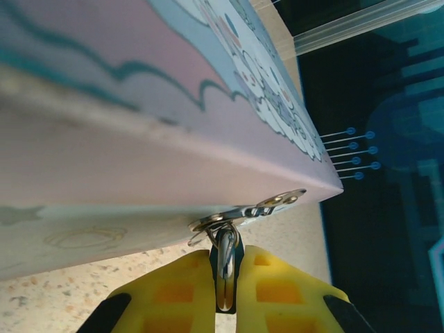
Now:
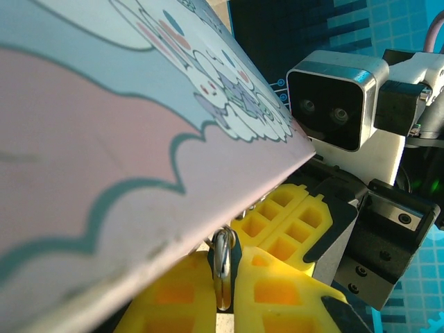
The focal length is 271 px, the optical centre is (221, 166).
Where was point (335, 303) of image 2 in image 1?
on the gripper
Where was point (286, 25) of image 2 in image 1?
[356, 75]
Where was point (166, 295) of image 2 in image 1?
on the gripper
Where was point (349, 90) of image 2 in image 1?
out of view
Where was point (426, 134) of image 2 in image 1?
out of view
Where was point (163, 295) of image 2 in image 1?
on the gripper
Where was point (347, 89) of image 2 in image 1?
out of view
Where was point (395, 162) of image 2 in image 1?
out of view
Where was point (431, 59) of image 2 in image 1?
out of view
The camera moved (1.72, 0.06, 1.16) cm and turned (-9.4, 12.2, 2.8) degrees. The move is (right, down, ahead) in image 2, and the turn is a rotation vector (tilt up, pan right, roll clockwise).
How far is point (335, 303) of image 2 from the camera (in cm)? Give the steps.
Same point in image 1: it moves with the camera, so can't triangulate
Depth ~ 5.9 cm
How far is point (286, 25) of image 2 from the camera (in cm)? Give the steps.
Same point in image 1: (356, 75)
Lens distortion: small
Corrected for the turn = (356, 75) rotated by (9.4, -12.2, -2.8) degrees = (291, 26)
Disparity in x = 291 - 286 = 5 px, too small to triangulate
Depth ~ 65.1 cm
